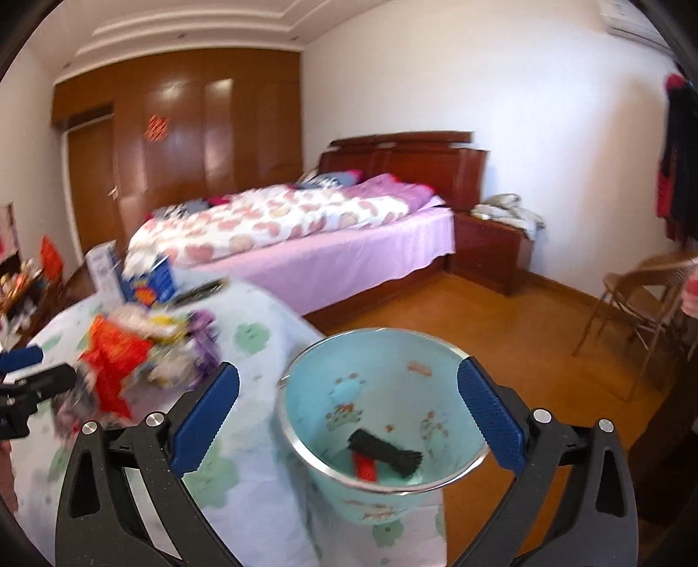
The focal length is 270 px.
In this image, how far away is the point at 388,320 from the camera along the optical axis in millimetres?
1417

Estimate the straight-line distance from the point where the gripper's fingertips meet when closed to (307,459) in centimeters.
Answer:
11.3

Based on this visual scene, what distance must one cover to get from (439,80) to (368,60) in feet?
3.27

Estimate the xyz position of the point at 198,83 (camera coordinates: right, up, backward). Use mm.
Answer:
(-1859, 2571, -2302)

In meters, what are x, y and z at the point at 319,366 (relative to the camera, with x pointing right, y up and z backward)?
(-0.032, -0.099, -0.322)

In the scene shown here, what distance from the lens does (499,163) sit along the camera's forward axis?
1.65 meters

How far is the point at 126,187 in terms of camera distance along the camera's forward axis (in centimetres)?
228.6

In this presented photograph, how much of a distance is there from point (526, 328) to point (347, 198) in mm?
1381

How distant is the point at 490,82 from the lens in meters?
1.40

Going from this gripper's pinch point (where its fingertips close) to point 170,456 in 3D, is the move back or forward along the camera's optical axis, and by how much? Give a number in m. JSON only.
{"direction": "back", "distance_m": 0.078}

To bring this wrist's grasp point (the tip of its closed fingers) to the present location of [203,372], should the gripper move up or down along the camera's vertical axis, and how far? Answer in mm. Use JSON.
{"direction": "down", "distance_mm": 45}

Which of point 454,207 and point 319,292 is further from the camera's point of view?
point 454,207

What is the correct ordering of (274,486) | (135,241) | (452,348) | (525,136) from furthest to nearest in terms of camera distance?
(525,136) > (135,241) > (452,348) > (274,486)

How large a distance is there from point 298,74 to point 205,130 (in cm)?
163.5

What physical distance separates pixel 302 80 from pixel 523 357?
425.3cm

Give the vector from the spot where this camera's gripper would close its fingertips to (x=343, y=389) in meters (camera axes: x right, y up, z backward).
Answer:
(-0.004, -0.110, -0.234)

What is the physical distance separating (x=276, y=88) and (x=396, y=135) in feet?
7.11

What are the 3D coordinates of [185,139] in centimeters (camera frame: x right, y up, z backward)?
(-197.9, 182.0, -254.3)

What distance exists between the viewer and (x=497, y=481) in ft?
1.83

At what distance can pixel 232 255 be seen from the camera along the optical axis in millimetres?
1046

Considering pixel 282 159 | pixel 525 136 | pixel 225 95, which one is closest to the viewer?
pixel 525 136

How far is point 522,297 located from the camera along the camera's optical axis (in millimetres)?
1556

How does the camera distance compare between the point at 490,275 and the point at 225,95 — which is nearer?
the point at 490,275

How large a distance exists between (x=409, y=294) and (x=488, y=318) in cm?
51.8

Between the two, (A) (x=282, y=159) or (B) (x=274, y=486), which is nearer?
(B) (x=274, y=486)

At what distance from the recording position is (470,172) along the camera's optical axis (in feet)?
5.47

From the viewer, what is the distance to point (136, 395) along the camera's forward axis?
0.703 feet
